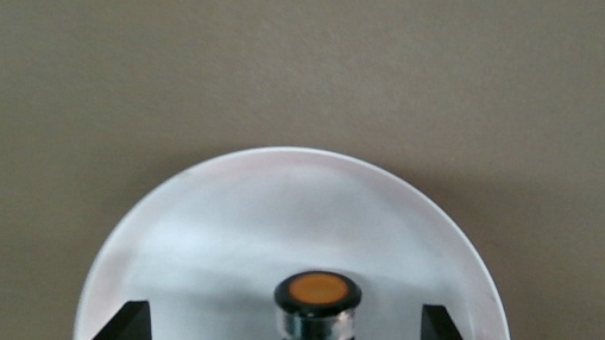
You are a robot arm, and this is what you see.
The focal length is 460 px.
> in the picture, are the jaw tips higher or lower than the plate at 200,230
lower
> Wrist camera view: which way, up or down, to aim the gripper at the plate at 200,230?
up
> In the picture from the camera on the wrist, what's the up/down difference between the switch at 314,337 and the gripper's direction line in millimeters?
10 millimetres down
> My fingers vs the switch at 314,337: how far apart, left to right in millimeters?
9 millimetres right
